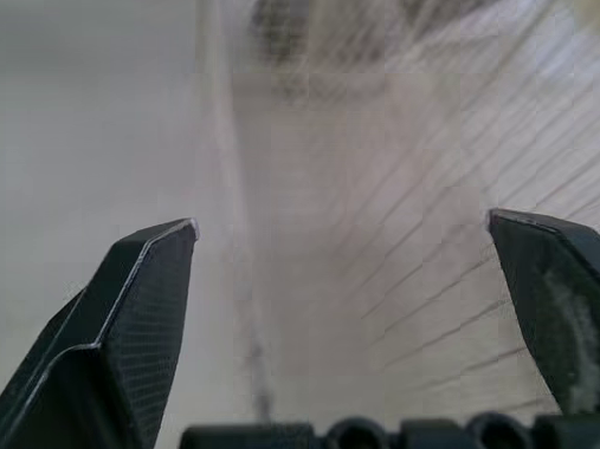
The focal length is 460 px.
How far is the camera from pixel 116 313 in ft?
0.216

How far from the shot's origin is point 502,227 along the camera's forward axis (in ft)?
0.317

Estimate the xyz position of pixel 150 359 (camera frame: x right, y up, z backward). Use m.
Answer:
(-0.024, -0.022, -0.076)

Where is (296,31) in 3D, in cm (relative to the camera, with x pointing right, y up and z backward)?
(-0.2, 13.2, -31.0)

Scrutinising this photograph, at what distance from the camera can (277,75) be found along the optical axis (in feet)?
1.088

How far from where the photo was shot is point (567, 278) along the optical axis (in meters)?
0.072

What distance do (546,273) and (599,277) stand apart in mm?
12

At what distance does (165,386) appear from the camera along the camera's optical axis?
82 millimetres

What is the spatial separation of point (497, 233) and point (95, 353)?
0.080m

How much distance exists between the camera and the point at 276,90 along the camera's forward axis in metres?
0.326

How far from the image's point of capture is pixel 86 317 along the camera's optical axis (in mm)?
65

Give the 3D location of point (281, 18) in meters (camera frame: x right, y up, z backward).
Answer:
(-0.013, 0.141, -0.311)

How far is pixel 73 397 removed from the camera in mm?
62

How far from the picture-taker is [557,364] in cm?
7.5

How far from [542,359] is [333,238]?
0.689 feet

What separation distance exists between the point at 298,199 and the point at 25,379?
242mm
